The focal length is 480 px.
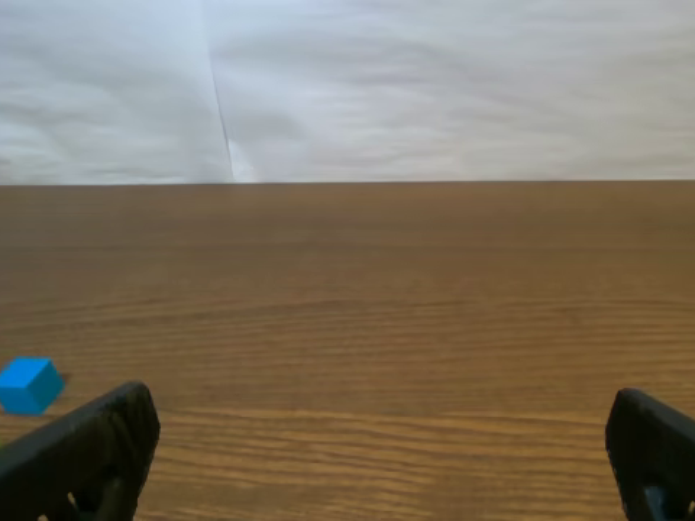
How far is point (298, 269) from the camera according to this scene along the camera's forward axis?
46.6cm

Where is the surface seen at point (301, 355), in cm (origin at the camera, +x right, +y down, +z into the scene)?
(-3.4, 7.2, 36.4)

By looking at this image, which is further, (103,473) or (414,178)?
(414,178)

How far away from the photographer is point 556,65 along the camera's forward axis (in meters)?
0.53

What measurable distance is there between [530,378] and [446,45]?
392 millimetres

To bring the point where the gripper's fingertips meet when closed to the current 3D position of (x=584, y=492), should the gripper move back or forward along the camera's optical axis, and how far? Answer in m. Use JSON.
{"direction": "forward", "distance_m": 0.152}

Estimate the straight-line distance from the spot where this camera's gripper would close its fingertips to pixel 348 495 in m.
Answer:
0.19

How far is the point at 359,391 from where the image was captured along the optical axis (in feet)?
1.08

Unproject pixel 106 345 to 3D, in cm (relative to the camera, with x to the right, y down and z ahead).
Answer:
(-19.2, 6.8, 39.1)

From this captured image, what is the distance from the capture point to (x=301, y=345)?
374mm

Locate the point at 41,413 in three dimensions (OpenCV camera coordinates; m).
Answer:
(-0.207, 0.104, 0.333)

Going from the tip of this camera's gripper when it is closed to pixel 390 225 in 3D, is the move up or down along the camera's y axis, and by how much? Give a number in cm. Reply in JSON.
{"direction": "up", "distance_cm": 7.1}

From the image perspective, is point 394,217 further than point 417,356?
Yes

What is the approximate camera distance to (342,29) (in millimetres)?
542

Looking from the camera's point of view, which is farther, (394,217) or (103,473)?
(394,217)

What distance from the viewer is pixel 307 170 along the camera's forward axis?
2.104 feet

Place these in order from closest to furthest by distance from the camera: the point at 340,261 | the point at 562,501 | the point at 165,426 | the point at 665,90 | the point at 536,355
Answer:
the point at 562,501, the point at 165,426, the point at 536,355, the point at 340,261, the point at 665,90

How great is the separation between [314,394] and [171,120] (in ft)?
1.48

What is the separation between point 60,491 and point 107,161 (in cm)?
68.1

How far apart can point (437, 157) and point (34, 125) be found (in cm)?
53.4

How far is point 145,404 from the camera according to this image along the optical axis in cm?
9.8

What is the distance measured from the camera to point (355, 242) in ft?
1.65

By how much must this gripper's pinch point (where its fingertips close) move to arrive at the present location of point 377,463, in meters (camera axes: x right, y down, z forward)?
(0.011, 0.089, 0.179)

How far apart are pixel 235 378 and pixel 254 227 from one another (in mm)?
234

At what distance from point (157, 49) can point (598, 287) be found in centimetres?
55.4

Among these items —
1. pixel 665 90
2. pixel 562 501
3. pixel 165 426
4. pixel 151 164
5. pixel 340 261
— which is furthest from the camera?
pixel 151 164

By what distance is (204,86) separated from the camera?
0.60 m
